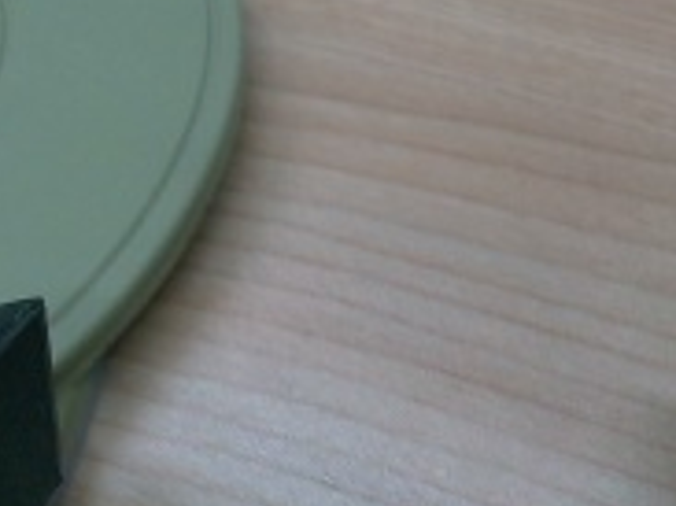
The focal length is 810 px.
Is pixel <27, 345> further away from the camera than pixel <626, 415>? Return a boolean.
False

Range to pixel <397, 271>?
0.121 metres

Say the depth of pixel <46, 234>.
0.116 metres

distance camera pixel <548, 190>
0.127 metres

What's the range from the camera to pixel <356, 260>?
0.123 metres

